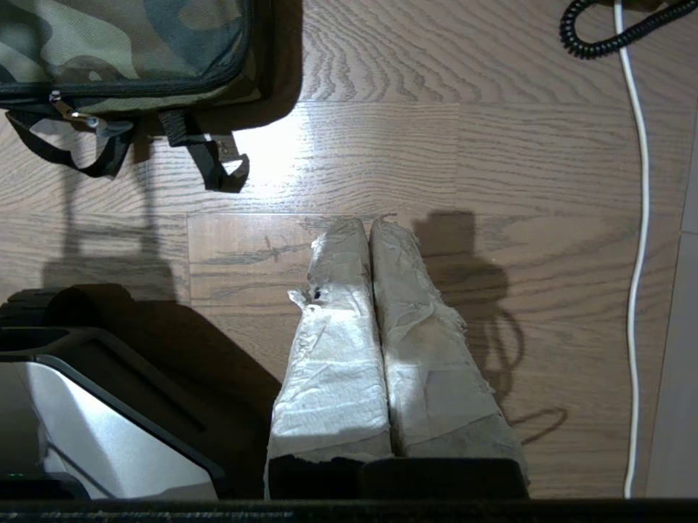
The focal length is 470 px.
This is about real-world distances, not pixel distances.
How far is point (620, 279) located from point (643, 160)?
142 millimetres

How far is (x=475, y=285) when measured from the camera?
582mm

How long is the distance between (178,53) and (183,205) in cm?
22.0

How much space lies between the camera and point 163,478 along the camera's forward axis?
355 mm

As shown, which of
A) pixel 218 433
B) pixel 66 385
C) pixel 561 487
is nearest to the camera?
pixel 66 385

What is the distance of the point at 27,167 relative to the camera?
544 millimetres

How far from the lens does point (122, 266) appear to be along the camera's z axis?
1.866 ft

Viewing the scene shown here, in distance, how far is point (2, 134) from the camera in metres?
0.54

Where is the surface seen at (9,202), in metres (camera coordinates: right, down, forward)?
(-0.414, -0.072, 0.551)

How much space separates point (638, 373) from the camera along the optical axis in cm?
61.6

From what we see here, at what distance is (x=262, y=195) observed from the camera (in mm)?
557

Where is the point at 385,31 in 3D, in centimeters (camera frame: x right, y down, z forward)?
(4.0, -25.7, 52.8)

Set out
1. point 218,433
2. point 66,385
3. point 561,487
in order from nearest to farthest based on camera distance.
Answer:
point 66,385, point 218,433, point 561,487

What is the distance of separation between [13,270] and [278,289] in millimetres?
334

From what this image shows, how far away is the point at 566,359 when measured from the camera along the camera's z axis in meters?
0.60

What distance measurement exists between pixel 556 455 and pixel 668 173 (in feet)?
1.25

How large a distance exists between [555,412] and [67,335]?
57.0 cm

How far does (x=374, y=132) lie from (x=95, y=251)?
0.37 metres

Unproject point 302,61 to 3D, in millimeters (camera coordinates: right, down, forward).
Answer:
(-53, -226, 530)

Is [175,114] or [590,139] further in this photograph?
[590,139]

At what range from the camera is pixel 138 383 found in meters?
0.38

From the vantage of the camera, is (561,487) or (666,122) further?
(561,487)

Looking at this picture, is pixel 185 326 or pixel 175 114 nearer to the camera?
pixel 175 114
